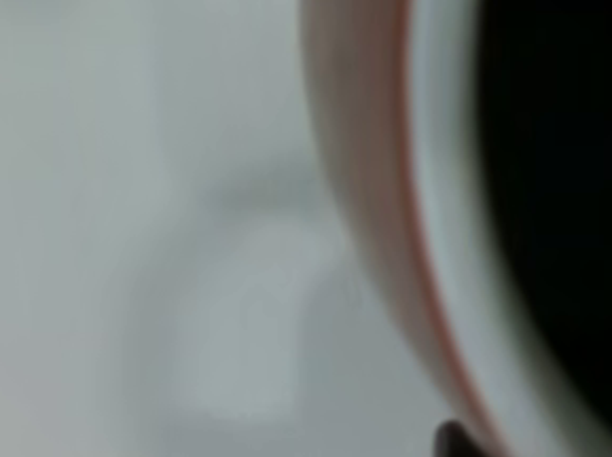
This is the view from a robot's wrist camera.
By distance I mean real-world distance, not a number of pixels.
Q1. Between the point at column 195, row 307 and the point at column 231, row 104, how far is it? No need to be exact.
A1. 0.03 m

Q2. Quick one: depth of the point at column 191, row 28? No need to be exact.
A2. 0.17 m

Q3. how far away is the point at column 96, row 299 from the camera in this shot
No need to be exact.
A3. 0.18 m

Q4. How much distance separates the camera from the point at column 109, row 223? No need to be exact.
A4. 0.17 m

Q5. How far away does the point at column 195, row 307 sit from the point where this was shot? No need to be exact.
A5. 0.18 m

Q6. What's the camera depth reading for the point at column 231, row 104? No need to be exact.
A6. 0.17 m

